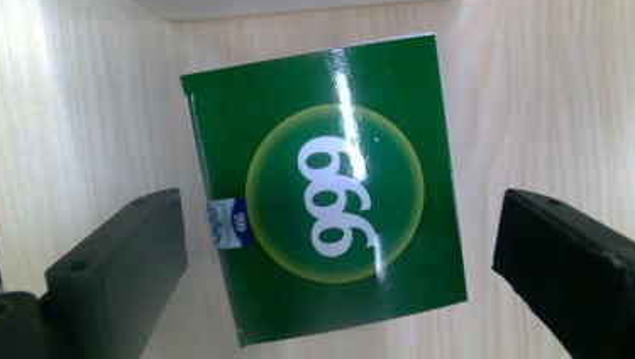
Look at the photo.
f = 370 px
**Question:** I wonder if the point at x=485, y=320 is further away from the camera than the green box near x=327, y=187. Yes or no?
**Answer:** yes

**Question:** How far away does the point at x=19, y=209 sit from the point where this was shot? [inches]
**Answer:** 7.0 inches

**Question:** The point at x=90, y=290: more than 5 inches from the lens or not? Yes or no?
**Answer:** no

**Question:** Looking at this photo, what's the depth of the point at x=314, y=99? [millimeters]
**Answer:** 108 millimeters

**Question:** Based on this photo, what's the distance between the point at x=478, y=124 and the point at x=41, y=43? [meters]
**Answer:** 0.217 meters

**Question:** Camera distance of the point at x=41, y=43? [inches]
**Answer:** 6.7 inches

